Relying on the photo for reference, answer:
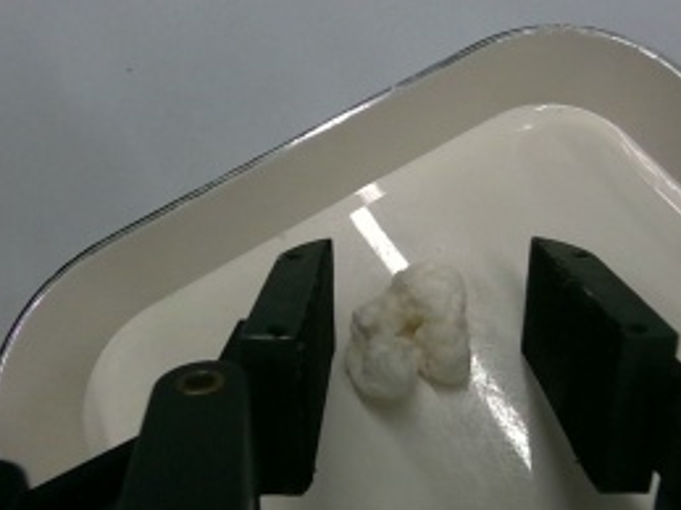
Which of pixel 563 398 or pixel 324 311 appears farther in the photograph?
pixel 324 311

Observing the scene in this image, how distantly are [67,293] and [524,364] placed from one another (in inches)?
3.59

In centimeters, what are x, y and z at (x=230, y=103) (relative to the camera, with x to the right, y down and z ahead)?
(-2.9, -4.1, 15.6)

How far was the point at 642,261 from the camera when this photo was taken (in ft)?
0.37

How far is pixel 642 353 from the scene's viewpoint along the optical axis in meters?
0.06

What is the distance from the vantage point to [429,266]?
0.11 m

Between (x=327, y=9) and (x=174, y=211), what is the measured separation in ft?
0.28

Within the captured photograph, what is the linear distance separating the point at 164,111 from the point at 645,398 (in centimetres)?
13.8

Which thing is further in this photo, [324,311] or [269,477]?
[324,311]

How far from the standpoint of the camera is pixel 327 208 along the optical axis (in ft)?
0.43

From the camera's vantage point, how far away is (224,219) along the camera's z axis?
125mm

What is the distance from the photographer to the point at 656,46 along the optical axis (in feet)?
0.46

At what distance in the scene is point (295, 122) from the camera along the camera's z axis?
0.15 meters

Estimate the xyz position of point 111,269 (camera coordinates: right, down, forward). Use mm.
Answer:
(-47, 3, 121)

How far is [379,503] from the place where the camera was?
10.1 centimetres

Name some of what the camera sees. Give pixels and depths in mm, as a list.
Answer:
- tray (222, 214): 124 mm
